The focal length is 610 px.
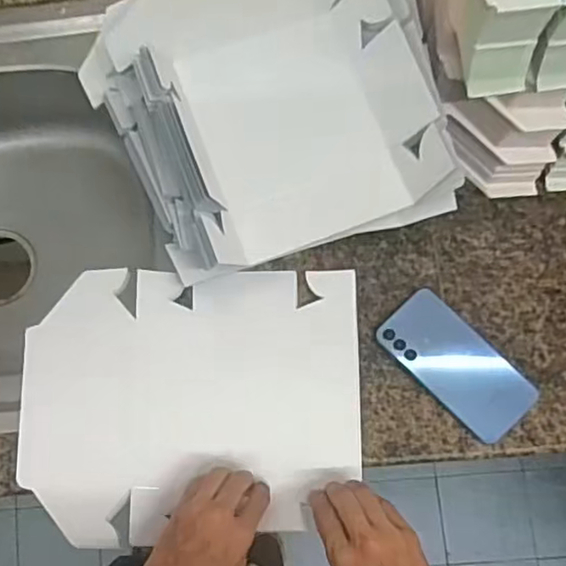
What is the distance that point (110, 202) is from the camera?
0.83 m

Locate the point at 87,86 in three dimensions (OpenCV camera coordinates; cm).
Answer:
(-22.5, -21.4, 71.7)

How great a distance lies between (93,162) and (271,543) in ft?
2.92

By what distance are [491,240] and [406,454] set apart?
243 mm

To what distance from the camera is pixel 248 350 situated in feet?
2.11

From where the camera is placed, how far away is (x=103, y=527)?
21.30 inches

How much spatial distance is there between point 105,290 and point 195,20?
302mm

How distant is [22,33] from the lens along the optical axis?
76.5 centimetres

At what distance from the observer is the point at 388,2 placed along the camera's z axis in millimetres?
684

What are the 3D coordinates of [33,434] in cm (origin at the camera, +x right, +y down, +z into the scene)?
(-25.8, 15.6, 58.3)

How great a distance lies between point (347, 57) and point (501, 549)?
3.762 ft

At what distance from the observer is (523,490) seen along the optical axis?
140.9 cm

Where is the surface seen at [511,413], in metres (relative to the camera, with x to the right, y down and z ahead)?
(0.221, 0.136, 0.633)

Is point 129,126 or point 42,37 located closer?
point 129,126

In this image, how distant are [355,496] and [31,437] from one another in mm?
328

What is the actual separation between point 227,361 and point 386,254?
0.20 metres

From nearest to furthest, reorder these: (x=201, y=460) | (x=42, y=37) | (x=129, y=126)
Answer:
1. (x=201, y=460)
2. (x=129, y=126)
3. (x=42, y=37)

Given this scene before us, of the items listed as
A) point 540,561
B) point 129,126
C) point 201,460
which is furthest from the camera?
point 540,561

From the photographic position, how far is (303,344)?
64.7 centimetres

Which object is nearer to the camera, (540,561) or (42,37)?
(42,37)

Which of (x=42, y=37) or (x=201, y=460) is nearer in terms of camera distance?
(x=201, y=460)

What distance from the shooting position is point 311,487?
58.7 cm

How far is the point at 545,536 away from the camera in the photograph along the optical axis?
138.8 centimetres
